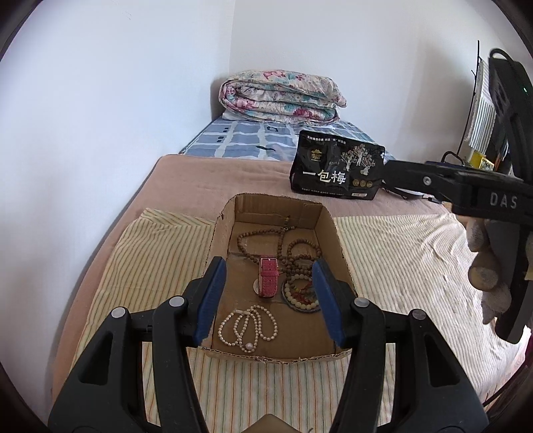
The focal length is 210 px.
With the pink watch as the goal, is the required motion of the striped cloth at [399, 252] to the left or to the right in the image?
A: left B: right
A
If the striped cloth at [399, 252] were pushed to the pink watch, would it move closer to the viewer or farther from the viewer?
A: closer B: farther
A
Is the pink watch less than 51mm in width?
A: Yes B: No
A
